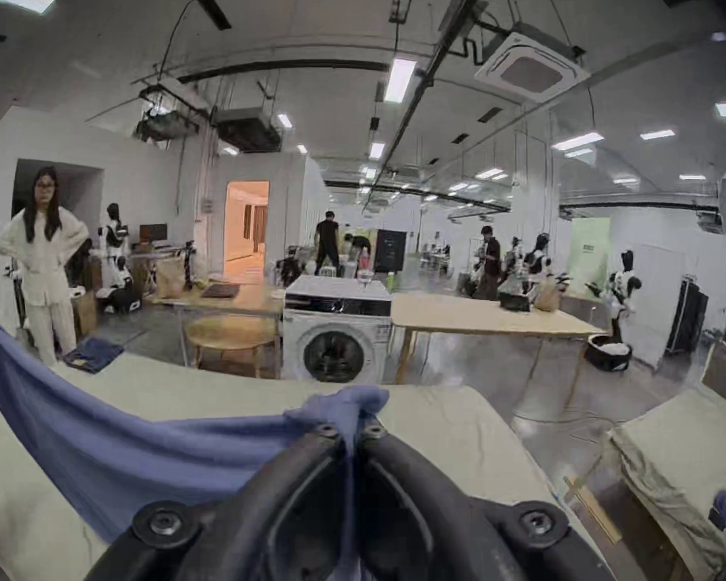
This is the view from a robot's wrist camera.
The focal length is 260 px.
> What depth does the camera see the spot at (x=236, y=291) at?
In camera coordinates, the spot at (x=236, y=291) has a depth of 1.7 m.
> hey which is further back, the spot at (x=533, y=134) or the spot at (x=249, y=108)
Between the spot at (x=533, y=134) and the spot at (x=249, y=108), the greater distance from the camera belongs to the spot at (x=533, y=134).
> How much distance separates the camera from the spot at (x=361, y=197)?
The spot at (x=361, y=197) lies at roughly 7.9 m from the camera.
